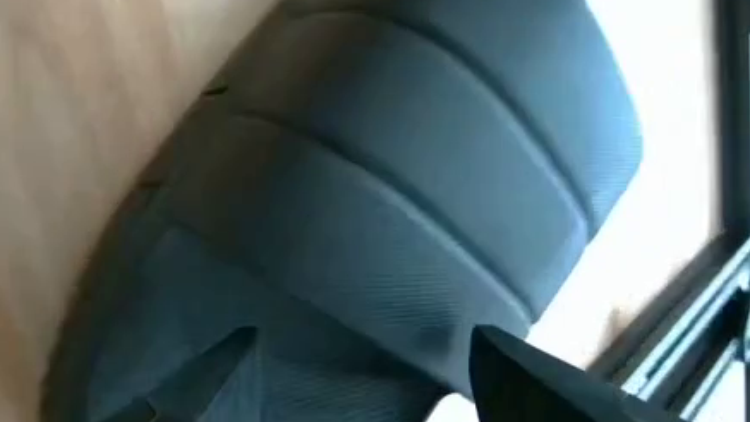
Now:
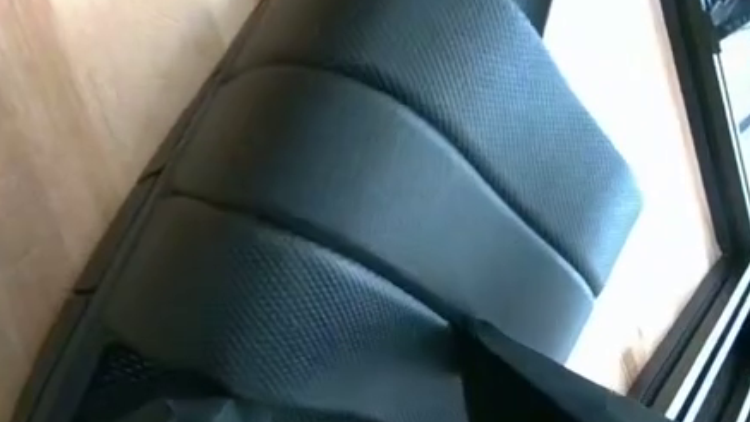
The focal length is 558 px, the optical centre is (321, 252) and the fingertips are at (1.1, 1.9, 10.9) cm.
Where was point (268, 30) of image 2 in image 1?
out of view
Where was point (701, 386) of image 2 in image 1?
[675, 350]
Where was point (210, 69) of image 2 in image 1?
[273, 4]
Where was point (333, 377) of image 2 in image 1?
[346, 288]
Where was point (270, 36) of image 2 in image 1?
out of view
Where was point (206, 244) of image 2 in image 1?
[264, 161]
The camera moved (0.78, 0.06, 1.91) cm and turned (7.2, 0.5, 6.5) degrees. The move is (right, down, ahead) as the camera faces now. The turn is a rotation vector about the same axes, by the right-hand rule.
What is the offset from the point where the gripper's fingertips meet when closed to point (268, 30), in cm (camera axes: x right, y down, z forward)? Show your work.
In image 1: out of view, so can't triangulate
Depth: about 11.7 cm
Right of the camera = (x - centre x) * depth / focal length = (268 - 321) * 11.7 / 558 = -1.1 cm
Down from the camera = (y - centre y) * depth / focal length = (30 - 252) * 11.7 / 558 = -4.7 cm
Offset = (right, down, depth) - fingertips = (-1.1, -4.7, 11.7) - (1.1, 1.9, 10.9) = (-2.2, -6.6, 0.8) cm
Would the fingertips close on that exact spot? no
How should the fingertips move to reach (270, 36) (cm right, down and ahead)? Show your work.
In image 1: out of view, so can't triangulate
Depth: about 11.5 cm
Right of the camera = (x - centre x) * depth / focal length = (270 - 321) * 11.5 / 558 = -1.1 cm
Down from the camera = (y - centre y) * depth / focal length = (36 - 252) * 11.5 / 558 = -4.5 cm
Offset = (right, down, depth) - fingertips = (-1.1, -4.5, 11.5) - (1.1, 1.9, 10.9) = (-2.2, -6.4, 0.6) cm
Would the fingertips close on that exact spot? no
